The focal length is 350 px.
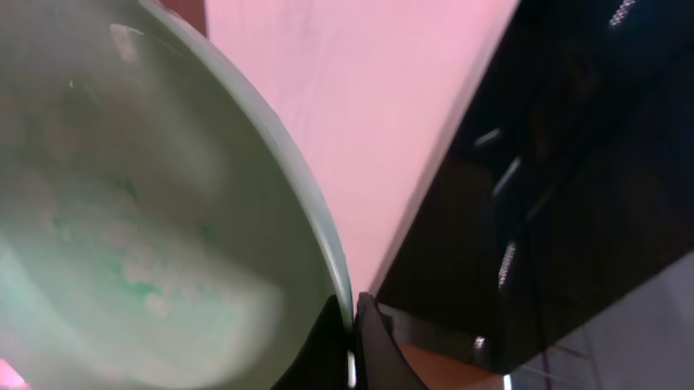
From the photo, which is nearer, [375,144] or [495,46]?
[495,46]

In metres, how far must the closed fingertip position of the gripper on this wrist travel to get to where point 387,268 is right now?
0.657

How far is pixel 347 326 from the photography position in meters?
0.079

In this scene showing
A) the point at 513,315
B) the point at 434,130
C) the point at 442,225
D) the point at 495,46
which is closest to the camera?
the point at 495,46

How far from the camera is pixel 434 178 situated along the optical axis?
21.64 inches

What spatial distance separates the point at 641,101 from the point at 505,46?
172 millimetres

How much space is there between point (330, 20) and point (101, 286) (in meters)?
0.381

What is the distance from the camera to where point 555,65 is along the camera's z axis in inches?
15.87

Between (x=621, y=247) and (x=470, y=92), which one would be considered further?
(x=621, y=247)

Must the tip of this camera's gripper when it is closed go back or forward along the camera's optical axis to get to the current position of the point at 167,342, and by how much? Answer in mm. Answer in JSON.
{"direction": "forward", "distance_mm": 53}

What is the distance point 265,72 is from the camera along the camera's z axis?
0.493 meters

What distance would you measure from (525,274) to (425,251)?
0.623 feet

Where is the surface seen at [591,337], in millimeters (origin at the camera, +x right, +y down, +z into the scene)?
(717, 417, 1008)

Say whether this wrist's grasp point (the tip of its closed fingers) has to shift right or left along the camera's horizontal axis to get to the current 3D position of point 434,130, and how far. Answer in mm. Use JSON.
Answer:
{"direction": "right", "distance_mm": 126}

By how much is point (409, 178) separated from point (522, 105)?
0.622ft

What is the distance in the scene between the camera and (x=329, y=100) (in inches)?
19.55

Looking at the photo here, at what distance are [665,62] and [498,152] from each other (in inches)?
7.66

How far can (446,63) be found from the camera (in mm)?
426

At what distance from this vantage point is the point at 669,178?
0.460m

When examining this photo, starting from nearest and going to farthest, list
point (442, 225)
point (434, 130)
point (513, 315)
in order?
point (434, 130), point (442, 225), point (513, 315)

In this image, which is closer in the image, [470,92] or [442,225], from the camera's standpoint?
[470,92]

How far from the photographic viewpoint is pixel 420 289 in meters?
0.762

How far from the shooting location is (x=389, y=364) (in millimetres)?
59

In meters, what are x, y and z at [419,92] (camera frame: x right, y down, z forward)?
(0.098, -0.131, 0.458)

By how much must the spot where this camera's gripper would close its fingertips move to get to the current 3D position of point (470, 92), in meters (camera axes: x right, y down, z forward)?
(0.160, -0.163, 0.350)

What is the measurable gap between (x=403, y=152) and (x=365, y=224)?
0.596 feet

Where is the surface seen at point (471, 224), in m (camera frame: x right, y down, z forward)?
(0.217, 0.054, 0.599)
